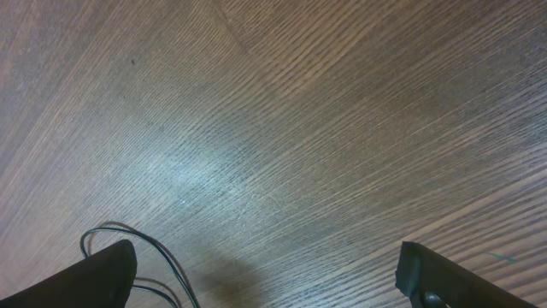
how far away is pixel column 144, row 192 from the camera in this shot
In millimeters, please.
About 252 mm.
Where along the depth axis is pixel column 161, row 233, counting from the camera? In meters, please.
Looks like 0.256 m.
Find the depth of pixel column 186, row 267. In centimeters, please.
Depth: 25.5 cm.
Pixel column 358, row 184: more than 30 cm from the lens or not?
Nope.
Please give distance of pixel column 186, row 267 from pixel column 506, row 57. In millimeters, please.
approx 279 mm
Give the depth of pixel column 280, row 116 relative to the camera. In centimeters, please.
19.5 cm or so.
